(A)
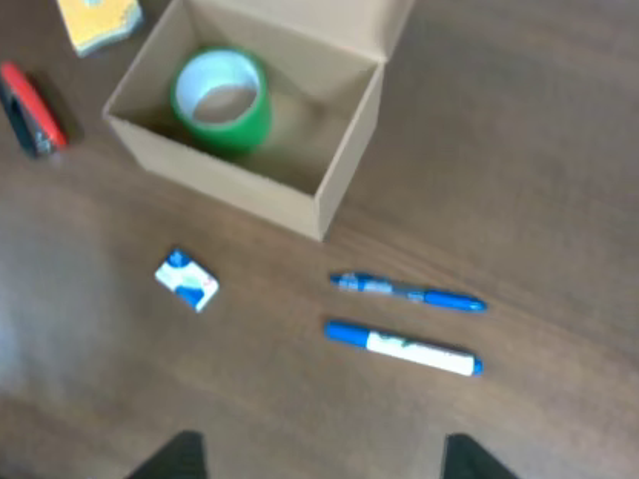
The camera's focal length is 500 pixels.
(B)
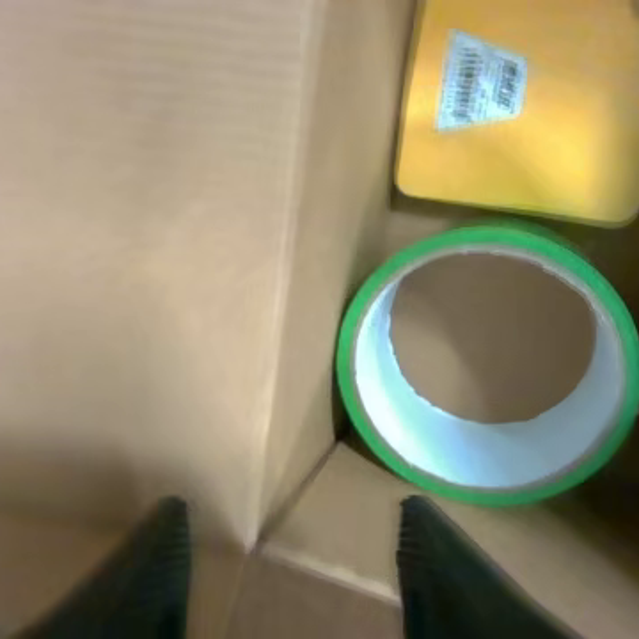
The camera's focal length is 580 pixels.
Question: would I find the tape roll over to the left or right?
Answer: right

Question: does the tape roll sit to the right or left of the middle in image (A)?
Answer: left

